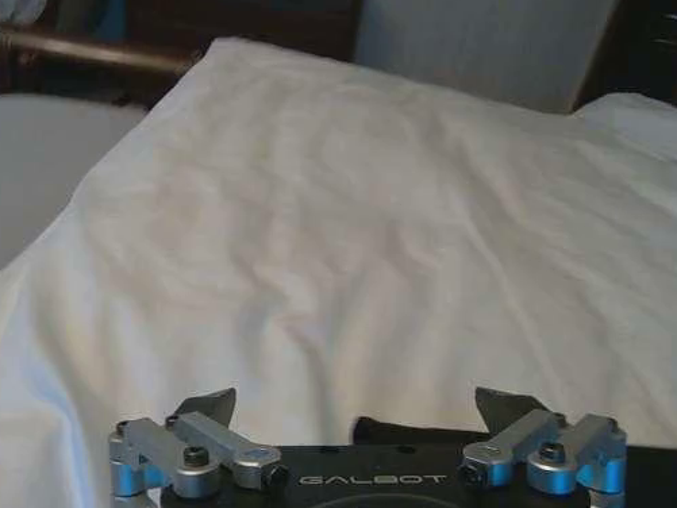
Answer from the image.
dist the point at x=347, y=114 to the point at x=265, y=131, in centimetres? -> Somewhere around 19.3 centimetres.
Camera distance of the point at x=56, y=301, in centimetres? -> Close to 34.4 centimetres.
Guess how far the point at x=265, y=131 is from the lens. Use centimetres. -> Roughly 77.7 centimetres from the viewpoint.
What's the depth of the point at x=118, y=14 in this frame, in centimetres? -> Roughly 289.8 centimetres.
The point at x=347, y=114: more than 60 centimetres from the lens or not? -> Yes
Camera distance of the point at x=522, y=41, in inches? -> I'd say 131.6 inches.
